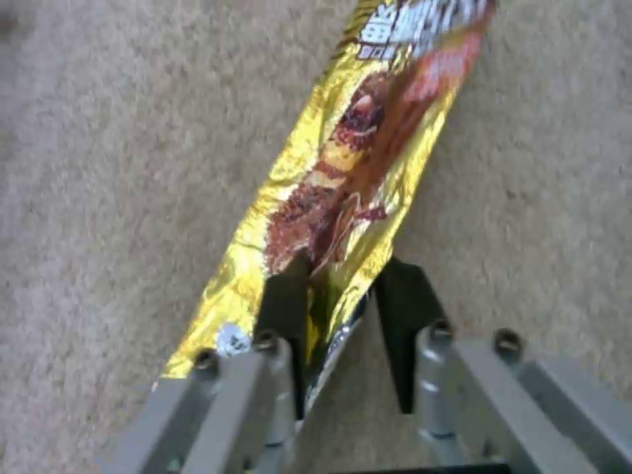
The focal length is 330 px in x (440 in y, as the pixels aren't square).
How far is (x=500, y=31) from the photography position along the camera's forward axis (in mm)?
166

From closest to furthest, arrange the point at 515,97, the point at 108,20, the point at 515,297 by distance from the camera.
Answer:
the point at 515,297
the point at 515,97
the point at 108,20

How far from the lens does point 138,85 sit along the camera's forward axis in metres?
0.17

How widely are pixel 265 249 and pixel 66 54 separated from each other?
0.491ft

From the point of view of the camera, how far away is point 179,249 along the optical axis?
0.15 meters

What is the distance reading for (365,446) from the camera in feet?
0.41

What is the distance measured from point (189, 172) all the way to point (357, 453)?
120 mm

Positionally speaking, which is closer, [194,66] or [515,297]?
[515,297]

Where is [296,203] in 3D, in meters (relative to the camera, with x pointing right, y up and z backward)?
(-0.008, 0.009, -0.136)

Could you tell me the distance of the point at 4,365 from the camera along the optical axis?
14.0 cm

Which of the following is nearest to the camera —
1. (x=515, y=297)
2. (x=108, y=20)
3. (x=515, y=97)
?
(x=515, y=297)

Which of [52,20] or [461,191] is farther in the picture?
[52,20]

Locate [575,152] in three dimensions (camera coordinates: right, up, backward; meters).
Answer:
(0.119, 0.028, -0.148)

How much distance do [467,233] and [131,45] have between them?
0.621ft

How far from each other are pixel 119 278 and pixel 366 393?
115 millimetres

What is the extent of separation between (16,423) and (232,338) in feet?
0.31

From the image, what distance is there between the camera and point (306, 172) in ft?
0.45

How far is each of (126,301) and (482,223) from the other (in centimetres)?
15.9

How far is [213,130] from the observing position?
16.2 cm

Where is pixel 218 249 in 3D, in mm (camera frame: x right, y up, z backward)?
(-44, -6, -147)

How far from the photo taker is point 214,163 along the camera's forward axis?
15.7cm

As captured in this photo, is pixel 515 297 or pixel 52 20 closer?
pixel 515 297

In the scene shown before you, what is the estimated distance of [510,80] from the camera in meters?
0.16
